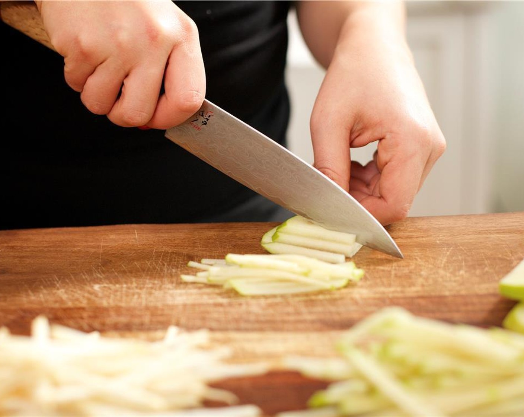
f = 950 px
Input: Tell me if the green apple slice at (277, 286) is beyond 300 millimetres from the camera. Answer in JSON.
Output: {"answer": true}
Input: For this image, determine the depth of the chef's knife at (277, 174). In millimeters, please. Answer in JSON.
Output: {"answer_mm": 702}
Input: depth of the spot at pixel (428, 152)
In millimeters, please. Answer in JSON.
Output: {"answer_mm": 717}
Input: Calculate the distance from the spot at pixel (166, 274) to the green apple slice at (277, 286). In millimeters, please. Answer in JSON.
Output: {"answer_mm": 83}
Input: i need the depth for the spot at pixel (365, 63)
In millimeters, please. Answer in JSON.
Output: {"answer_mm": 740}
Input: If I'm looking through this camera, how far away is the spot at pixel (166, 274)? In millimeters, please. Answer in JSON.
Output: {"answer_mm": 663}
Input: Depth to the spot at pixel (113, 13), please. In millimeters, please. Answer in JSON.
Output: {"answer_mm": 657}
